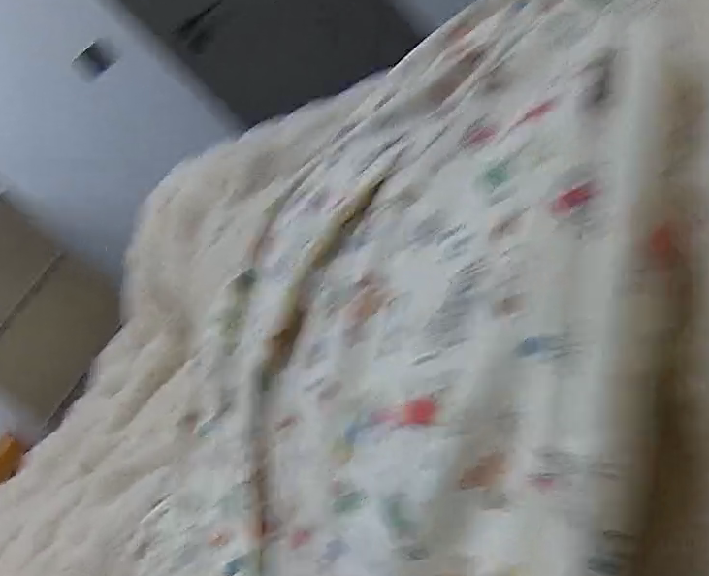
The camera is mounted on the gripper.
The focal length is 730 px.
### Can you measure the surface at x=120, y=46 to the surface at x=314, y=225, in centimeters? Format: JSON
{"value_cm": 206.9}

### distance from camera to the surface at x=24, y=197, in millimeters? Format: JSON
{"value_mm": 2007}

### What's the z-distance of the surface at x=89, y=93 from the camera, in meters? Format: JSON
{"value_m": 2.110}

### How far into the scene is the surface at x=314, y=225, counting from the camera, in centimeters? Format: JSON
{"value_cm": 38.3}

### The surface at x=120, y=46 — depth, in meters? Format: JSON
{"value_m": 2.159}

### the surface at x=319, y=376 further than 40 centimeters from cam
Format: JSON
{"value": false}

